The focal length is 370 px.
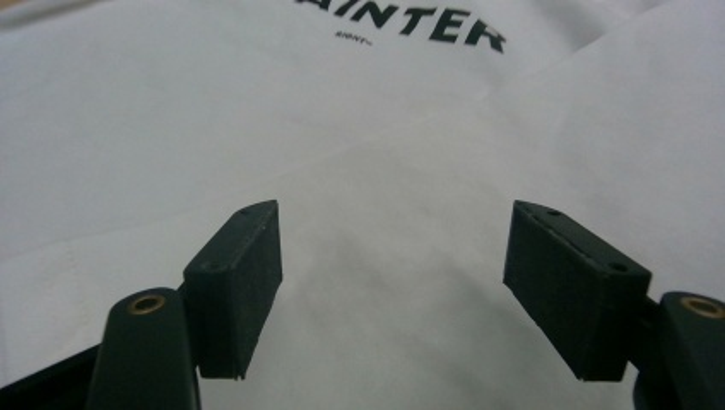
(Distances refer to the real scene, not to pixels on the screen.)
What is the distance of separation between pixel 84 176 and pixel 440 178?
0.141 metres

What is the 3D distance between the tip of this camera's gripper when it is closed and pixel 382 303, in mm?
22

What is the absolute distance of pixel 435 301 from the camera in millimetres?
114

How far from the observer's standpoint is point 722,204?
13.3 centimetres

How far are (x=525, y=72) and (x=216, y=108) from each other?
0.477 ft

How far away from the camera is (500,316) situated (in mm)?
111

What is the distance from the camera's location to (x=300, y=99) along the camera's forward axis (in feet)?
0.555

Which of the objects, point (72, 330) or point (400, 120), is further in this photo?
point (400, 120)

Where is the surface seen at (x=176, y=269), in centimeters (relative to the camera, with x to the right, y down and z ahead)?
(-6.1, 2.1, 12.2)

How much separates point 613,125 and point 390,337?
130 mm

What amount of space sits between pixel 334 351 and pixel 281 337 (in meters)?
0.016

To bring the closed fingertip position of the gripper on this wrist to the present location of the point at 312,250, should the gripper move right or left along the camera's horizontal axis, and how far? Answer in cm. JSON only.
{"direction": "left", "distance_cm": 2.6}

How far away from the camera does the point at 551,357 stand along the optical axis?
0.104m

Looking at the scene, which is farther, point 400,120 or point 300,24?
point 300,24

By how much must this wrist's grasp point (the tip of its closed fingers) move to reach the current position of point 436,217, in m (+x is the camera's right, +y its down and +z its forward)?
(0.018, -0.004, 0.018)

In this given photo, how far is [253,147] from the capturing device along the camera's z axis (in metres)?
0.153

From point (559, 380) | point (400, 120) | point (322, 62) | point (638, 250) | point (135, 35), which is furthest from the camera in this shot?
point (135, 35)

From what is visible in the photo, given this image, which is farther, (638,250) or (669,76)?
(669,76)

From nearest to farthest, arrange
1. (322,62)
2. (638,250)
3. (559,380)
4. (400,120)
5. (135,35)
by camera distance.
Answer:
(559,380) < (638,250) < (400,120) < (322,62) < (135,35)

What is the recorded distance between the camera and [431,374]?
0.335 ft

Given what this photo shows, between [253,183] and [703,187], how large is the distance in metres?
0.169

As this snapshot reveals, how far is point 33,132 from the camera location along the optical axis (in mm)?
163

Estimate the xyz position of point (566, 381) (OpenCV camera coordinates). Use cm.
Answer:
(5.5, 4.7, 9.8)

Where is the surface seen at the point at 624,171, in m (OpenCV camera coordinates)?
(0.101, -0.013, 0.141)

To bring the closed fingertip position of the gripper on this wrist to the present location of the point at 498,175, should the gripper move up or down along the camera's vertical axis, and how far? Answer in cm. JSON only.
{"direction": "up", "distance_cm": 2.0}

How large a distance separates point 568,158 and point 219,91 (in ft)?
0.509

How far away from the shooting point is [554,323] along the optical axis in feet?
0.249
